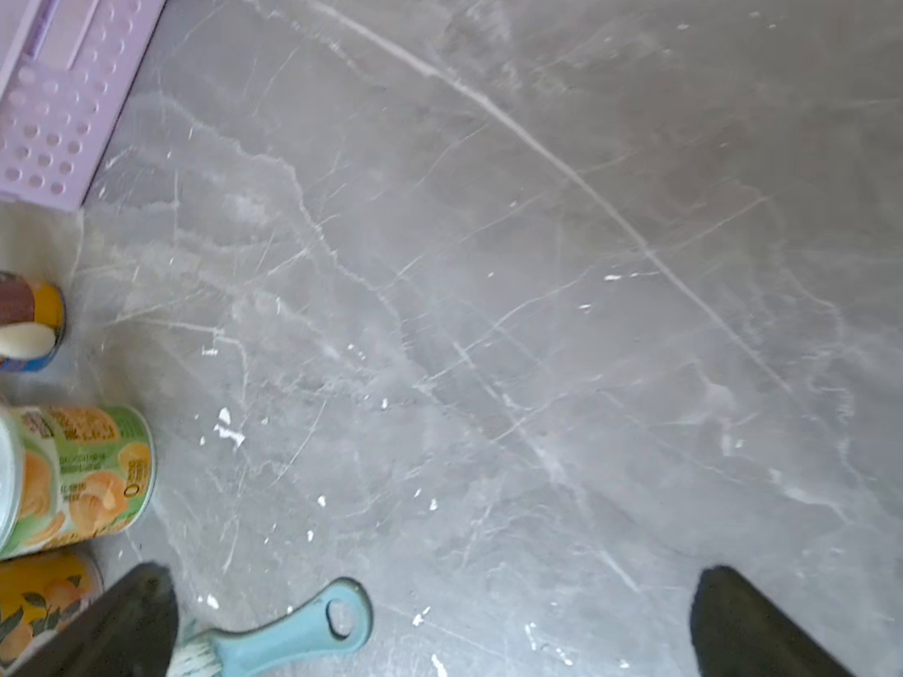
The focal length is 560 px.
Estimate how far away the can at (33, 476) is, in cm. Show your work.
Real size ≈ 7.4 cm
Edge pixels: (16, 408), (52, 548)
Apparent size = √((52 - 16)² + (548 - 408)²) = 145 px
Distance = focal length × real size / apparent size = 560 × 7.4 / 145 = 28.6 cm
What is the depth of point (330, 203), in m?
0.327
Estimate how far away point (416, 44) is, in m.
0.322
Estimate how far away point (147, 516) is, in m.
0.347
